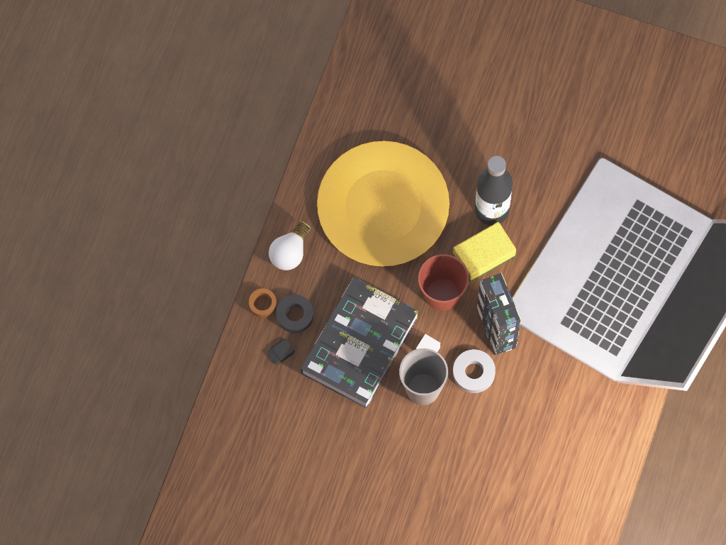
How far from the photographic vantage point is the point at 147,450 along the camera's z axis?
4.800m

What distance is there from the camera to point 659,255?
13.867 feet

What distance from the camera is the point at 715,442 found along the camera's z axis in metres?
4.787

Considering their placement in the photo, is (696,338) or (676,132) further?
(676,132)

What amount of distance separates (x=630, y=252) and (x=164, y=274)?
3.593ft

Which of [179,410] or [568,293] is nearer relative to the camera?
[568,293]

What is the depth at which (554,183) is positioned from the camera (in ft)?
14.048

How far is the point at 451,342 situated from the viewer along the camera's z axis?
420.0 centimetres

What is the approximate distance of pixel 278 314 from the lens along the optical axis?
4.199m

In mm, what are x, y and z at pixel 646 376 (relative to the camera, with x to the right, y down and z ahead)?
(474, 173, 4089)

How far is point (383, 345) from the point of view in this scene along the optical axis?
13.658 feet

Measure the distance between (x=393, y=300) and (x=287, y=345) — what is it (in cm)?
19.7

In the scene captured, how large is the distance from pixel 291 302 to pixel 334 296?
78 millimetres

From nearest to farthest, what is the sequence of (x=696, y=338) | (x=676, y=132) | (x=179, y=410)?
(x=696, y=338)
(x=676, y=132)
(x=179, y=410)

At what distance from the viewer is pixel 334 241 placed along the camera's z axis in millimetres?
4238

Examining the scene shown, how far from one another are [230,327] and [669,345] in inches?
29.52

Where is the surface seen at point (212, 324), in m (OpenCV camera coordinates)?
(-0.300, 0.104, 4.873)
